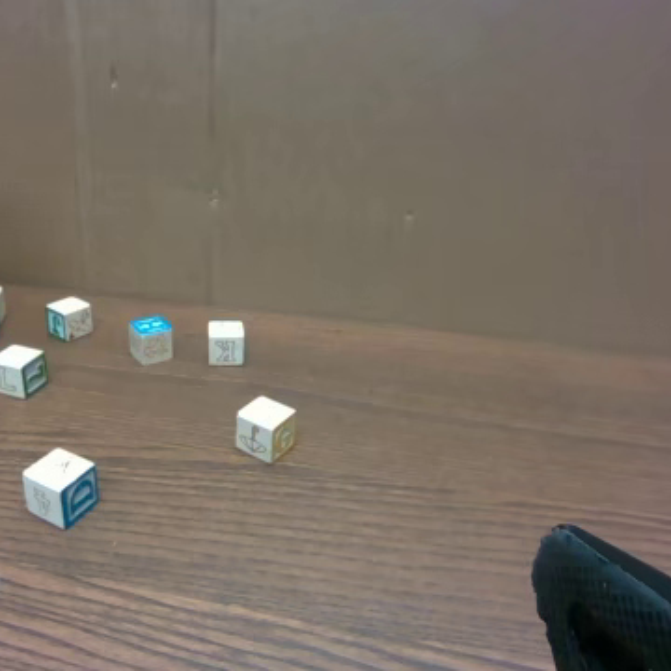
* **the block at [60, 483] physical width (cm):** 4
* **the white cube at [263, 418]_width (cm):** 4
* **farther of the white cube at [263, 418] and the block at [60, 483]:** white cube
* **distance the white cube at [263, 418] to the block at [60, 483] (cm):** 14
